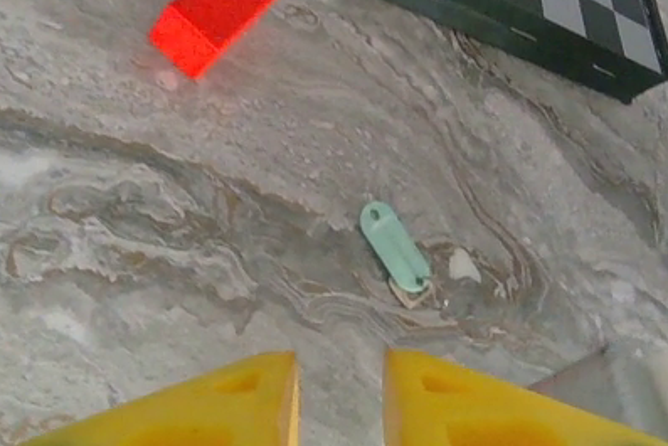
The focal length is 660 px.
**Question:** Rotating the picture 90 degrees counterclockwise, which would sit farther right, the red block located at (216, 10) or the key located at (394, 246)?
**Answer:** the key

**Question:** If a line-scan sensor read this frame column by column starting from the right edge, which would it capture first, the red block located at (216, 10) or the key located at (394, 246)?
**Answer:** the key

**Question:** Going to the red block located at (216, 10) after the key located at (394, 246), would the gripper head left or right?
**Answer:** left

